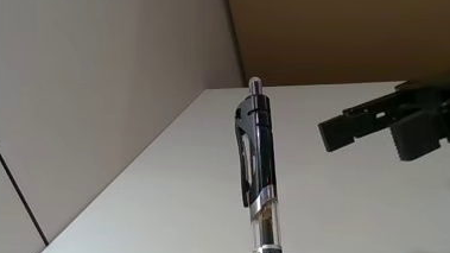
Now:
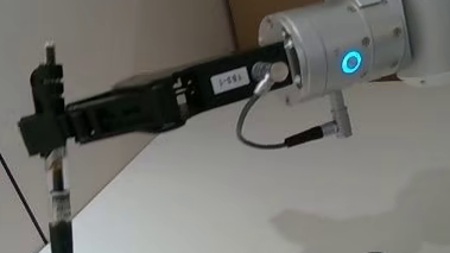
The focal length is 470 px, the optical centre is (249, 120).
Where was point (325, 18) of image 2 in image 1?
moved
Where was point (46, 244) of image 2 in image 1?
[47, 245]
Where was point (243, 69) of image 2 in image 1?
moved
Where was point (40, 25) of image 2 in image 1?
[41, 25]
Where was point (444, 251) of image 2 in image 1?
[447, 251]
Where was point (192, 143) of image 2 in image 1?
[193, 142]
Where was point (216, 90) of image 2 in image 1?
moved
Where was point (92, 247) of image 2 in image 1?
[92, 248]
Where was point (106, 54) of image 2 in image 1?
[106, 53]
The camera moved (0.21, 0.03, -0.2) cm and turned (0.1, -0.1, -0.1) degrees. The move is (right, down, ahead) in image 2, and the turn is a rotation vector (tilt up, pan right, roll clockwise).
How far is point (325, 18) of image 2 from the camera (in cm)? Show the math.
Same point in image 1: it moved, so can't triangulate
Estimated depth ≈ 27.9 cm
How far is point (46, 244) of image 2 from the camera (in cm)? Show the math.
Same point in image 1: (47, 245)
Lens distortion: small
Corrected for the turn = (47, 245) rotated by (-0.1, 0.1, 0.1) degrees = (48, 245)
Disparity in x = 48 - 46 = 2 px, too small to triangulate
Estimated depth ≈ 54.7 cm
